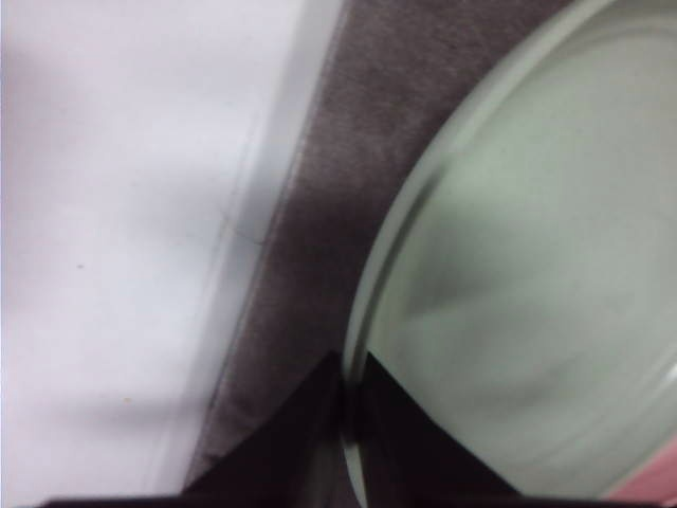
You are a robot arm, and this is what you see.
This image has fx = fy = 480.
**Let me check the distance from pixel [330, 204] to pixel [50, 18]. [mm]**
96

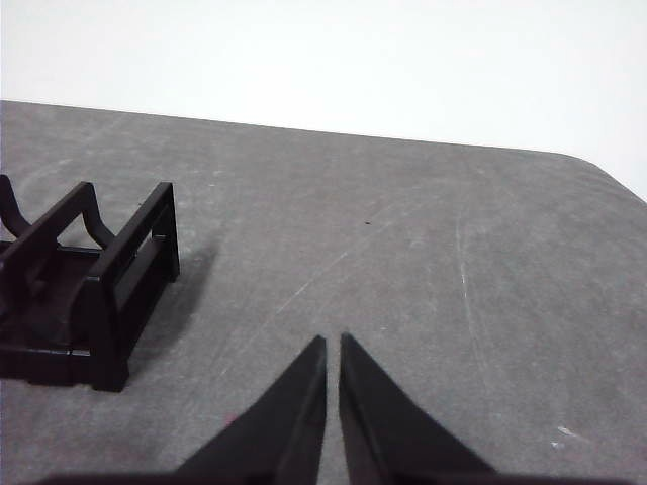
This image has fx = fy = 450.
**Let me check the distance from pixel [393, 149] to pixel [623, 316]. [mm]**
398

